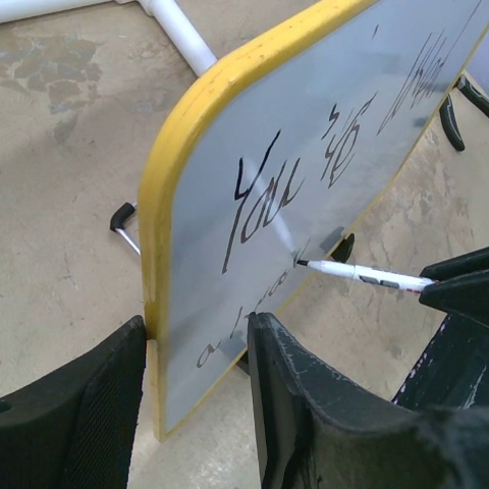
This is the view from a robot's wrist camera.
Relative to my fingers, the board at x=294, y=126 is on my right.
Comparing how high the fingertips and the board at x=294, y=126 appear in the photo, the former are lower.
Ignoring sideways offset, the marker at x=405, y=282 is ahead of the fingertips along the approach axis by 8.0 centimetres.
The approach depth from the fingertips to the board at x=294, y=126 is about 2.7 centimetres.
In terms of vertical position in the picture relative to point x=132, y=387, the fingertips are further up.
